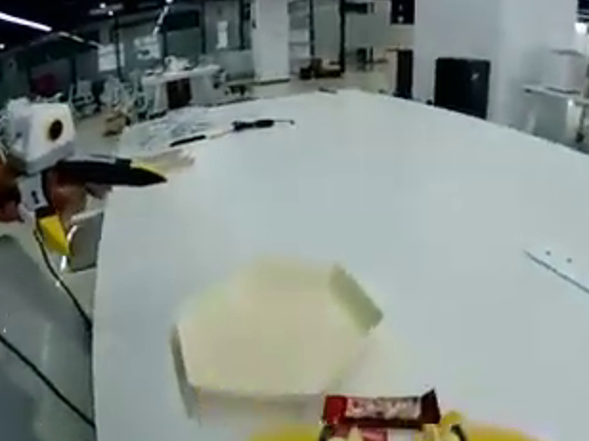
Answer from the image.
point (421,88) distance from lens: 3375 millimeters
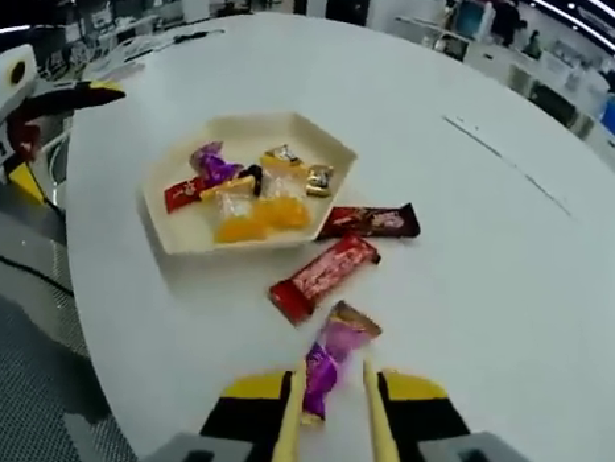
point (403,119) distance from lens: 396 millimeters
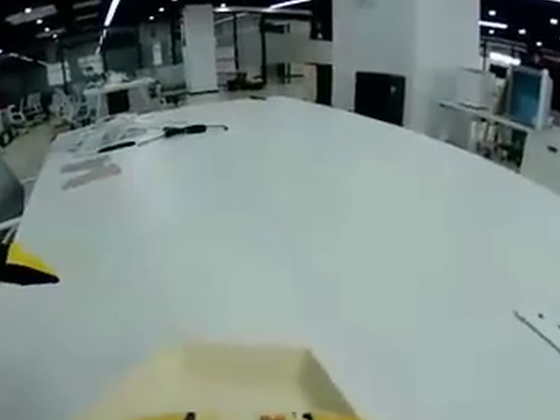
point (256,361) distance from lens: 258 millimeters
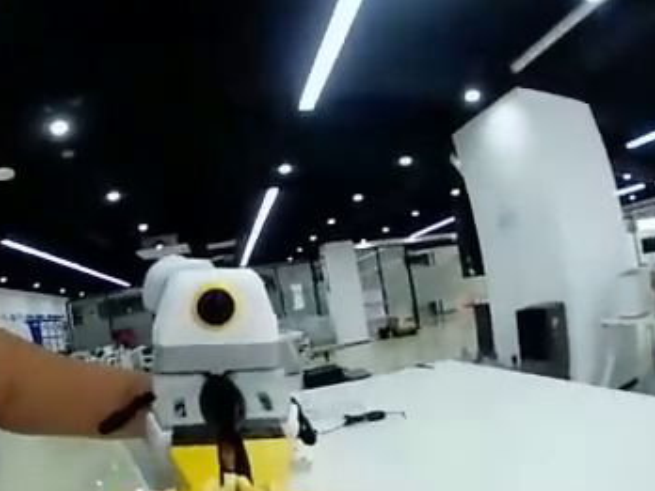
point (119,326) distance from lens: 4435 millimeters
